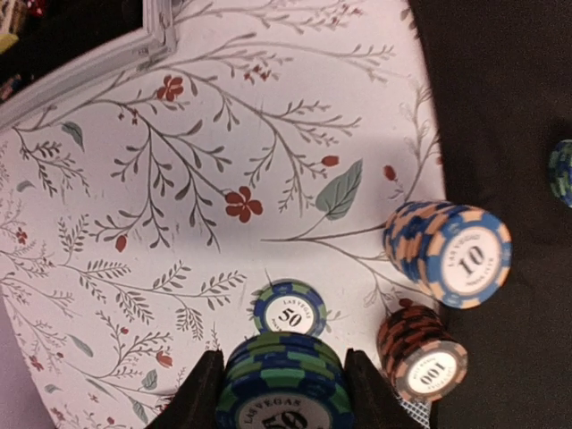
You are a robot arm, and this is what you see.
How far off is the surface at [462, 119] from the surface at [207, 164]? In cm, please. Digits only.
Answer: 13.6
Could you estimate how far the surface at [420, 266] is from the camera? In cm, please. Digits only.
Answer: 11.0
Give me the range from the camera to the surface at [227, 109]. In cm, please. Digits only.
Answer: 14.9
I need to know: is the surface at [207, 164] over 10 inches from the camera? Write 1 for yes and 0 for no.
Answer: 0
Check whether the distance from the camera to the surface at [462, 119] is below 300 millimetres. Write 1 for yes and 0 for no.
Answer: 1
